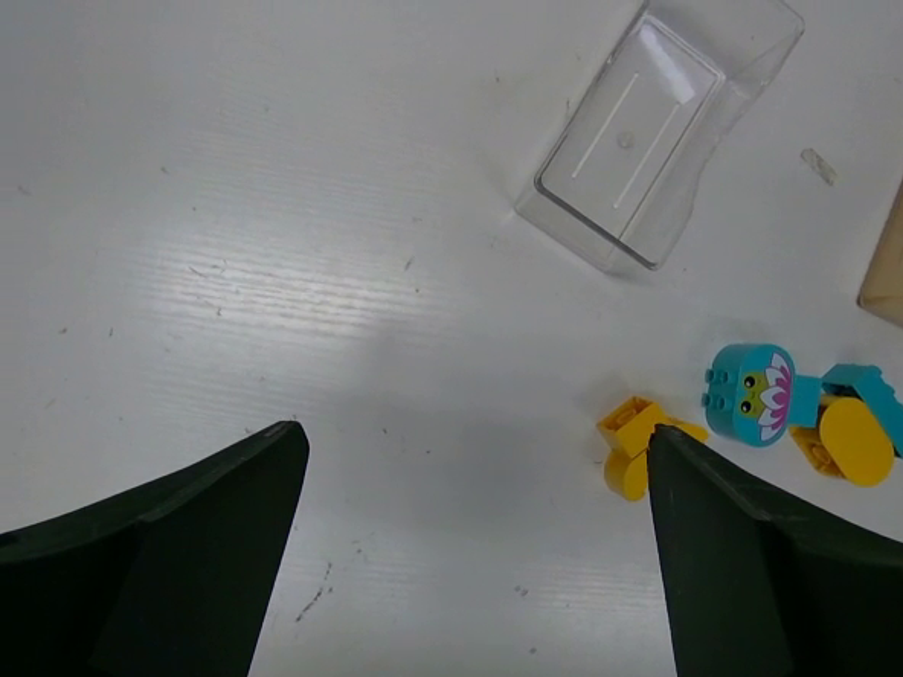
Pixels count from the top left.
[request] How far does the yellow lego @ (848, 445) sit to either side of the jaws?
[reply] Maybe 231 millimeters right.
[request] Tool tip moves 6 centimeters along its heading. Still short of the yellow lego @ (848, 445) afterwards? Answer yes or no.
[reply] yes
